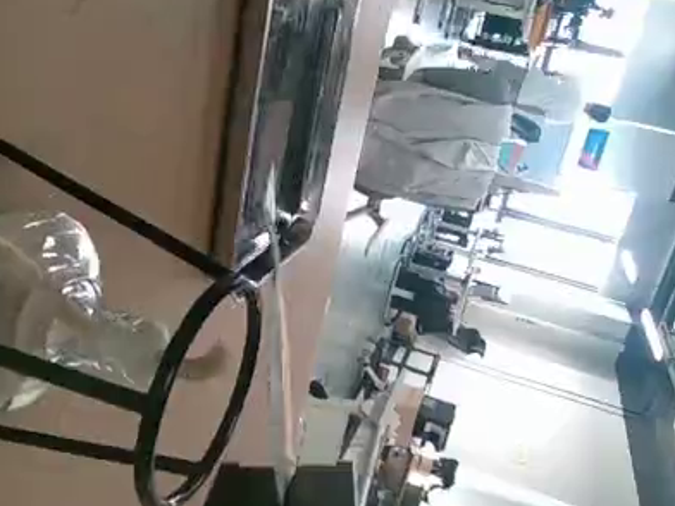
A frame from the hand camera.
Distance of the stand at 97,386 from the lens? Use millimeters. 175 millimeters.
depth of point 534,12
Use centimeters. 541.4 centimeters.
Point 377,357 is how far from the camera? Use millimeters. 6494 millimeters.
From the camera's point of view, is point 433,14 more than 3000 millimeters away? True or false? True.
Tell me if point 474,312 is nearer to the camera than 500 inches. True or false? True.
